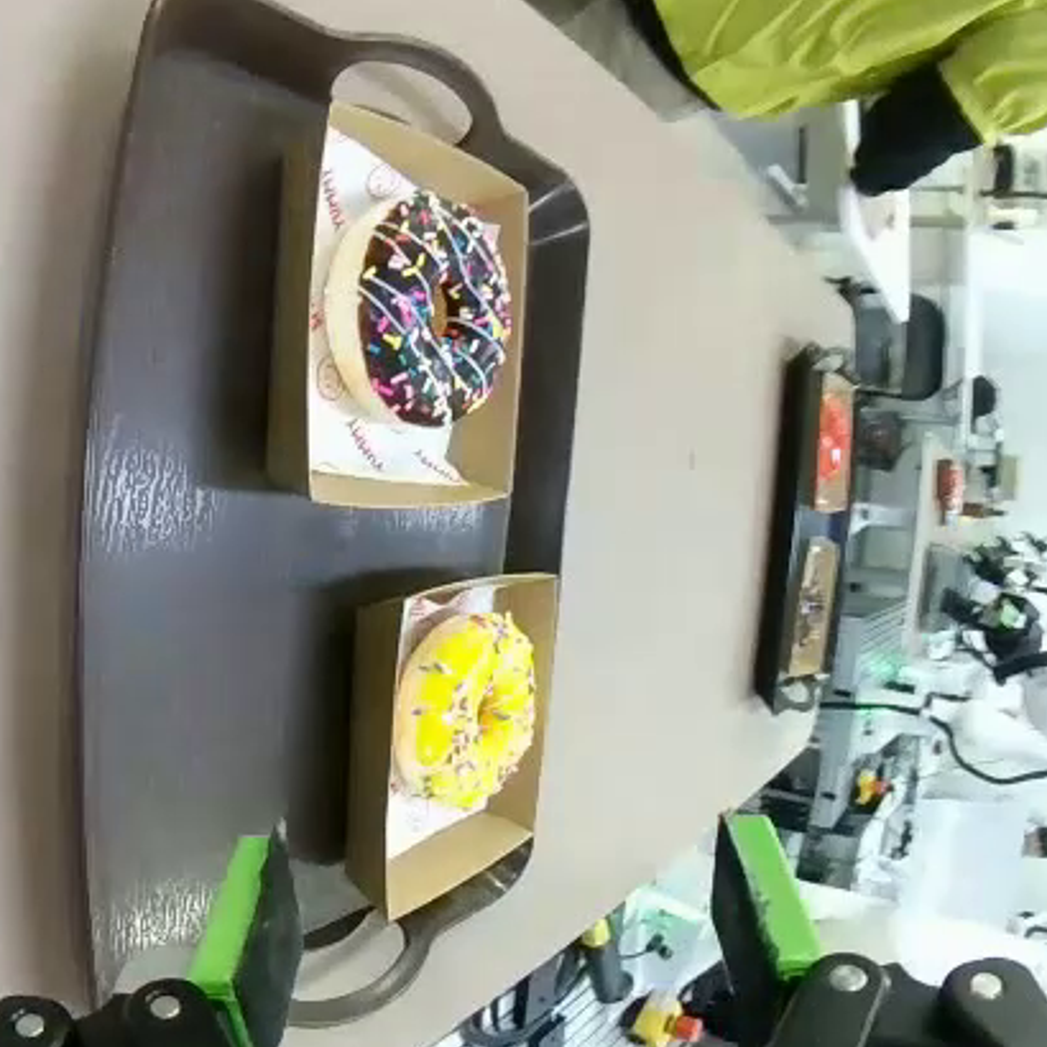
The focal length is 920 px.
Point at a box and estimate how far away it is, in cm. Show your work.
Position in the image: (404, 882)
Edge pixels: (439, 895), (459, 584)
Apparent size = √((459 - 439)² + (895 - 584)²) = 312 px
Physical size ≈ 14.9 cm
Depth = focal length × physical size / apparent size = 920 × 14.9 / 312 = 43.9 cm
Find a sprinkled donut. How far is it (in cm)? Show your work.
Position in the image: (417, 271)
Edge pixels: (417, 192), (417, 425)
Apparent size = 425 - 192 = 233 px
Physical size ≈ 9.3 cm
Depth = focal length × physical size / apparent size = 920 × 9.3 / 233 = 36.7 cm
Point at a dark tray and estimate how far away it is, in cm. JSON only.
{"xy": [223, 583], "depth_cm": 33.2}
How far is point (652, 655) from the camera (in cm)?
68.5
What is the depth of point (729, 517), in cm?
79.0
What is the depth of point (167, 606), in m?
0.312
